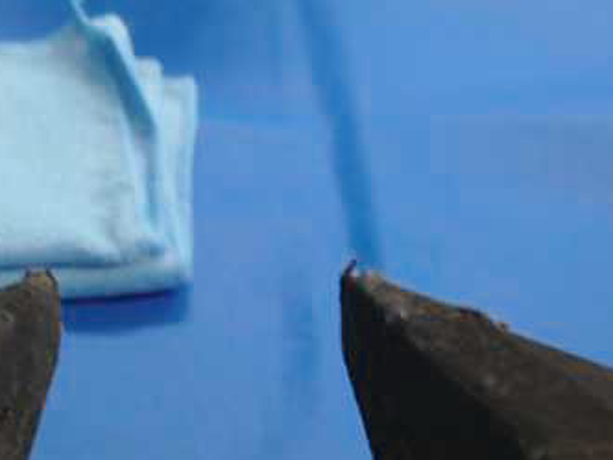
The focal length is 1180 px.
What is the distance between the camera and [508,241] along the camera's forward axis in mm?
481

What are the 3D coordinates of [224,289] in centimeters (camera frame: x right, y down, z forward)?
(-3.1, 2.2, 44.0)

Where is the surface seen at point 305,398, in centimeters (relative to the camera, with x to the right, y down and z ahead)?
(0.0, 5.8, 40.7)

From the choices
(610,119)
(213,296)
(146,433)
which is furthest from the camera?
(610,119)

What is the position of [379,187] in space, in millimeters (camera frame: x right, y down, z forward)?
(30, -18, 494)

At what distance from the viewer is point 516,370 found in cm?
11.0

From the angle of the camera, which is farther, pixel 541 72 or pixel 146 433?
pixel 541 72

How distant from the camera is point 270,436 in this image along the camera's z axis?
0.393 m

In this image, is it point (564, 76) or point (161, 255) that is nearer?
point (161, 255)

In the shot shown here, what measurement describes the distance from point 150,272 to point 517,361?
31.8cm

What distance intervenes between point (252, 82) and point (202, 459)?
8.26 inches

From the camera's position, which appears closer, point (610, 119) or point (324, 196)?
point (324, 196)

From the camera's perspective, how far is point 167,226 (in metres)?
0.438

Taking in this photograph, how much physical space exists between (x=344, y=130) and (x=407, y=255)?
0.079m

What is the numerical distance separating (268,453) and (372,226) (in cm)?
12.3

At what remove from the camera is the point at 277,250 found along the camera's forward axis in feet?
1.507

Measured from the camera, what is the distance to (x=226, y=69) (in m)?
0.541

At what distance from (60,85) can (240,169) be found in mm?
86

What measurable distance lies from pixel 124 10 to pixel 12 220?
175 mm

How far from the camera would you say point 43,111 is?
483 mm

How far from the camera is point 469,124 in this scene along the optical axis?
0.535m

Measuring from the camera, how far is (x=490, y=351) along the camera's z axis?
116mm

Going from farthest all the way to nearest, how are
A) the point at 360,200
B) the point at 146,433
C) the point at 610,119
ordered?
the point at 610,119 > the point at 360,200 > the point at 146,433
